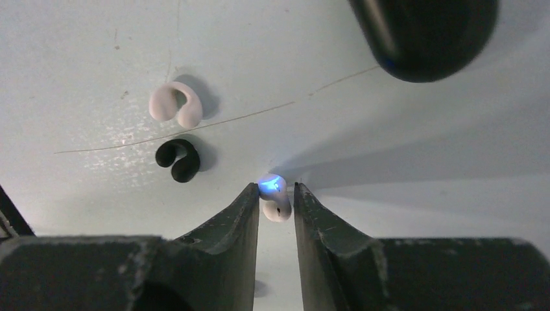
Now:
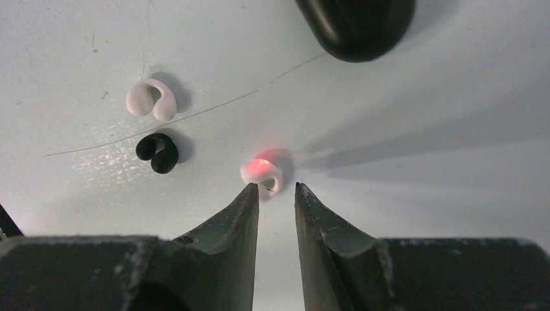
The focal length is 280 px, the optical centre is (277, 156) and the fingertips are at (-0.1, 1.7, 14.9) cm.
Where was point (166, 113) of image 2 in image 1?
[191, 119]
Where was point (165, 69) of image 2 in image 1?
[192, 72]
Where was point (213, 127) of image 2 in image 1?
[240, 137]
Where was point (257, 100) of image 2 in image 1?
[292, 112]
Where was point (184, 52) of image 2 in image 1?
[215, 55]
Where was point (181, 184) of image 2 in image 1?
[200, 194]
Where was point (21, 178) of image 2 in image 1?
[30, 173]
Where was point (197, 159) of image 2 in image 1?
[220, 169]
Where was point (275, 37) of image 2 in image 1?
[320, 45]
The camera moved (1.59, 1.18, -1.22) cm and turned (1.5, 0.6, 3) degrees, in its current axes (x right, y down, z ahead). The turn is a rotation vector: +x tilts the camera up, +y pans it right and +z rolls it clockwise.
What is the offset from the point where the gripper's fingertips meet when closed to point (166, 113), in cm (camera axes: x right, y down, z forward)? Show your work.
Match in image 1: (191, 119)
Lens distortion: small
Corrected for the turn = (191, 119) rotated by (-1.5, -0.6, -3) degrees = (186, 131)
Parallax in x = 186 - 166 = 20 px
Pixels from centre = 186 - 277 = -91 px
Depth = (focal length · move right - pixels from centre · move ahead) / parallax = (280 · 1.59 - (-91) · (-1.22)) / 20 = (445.2 - 111.02) / 20 = 334.18 / 20 = 16.7 cm
Right of the camera = (x - centre x) · depth / focal length = (166 - 277) · 16.7 / 280 = -6.6 cm
Down from the camera = (y - centre y) · depth / focal length = (113 - 156) · 16.7 / 280 = -2.6 cm
Offset = (right, down, depth) - fingertips = (-6.6, -2.6, 16.7) - (-0.1, 1.7, 14.9) = (-6.5, -4.3, 1.8) cm
Between the fingers? no
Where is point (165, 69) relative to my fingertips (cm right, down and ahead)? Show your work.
Match in image 1: (192, 72)
Lens distortion: small
Corrected for the turn = (192, 72) rotated by (-1.5, -0.6, -3) degrees = (185, 84)
Parallax in x = 185 - 165 = 20 px
Pixels from centre = 185 - 277 = -92 px
Depth = (focal length · move right - pixels from centre · move ahead) / parallax = (280 · 1.59 - (-92) · (-1.22)) / 20 = (445.2 - 112.24) / 20 = 332.96 / 20 = 16.6 cm
Right of the camera = (x - centre x) · depth / focal length = (165 - 277) · 16.6 / 280 = -6.6 cm
Down from the camera = (y - centre y) · depth / focal length = (69 - 156) · 16.6 / 280 = -5.2 cm
Offset = (right, down, depth) - fingertips = (-6.6, -5.2, 16.6) - (-0.1, 1.7, 14.9) = (-6.5, -6.9, 1.7) cm
Between the fingers? no
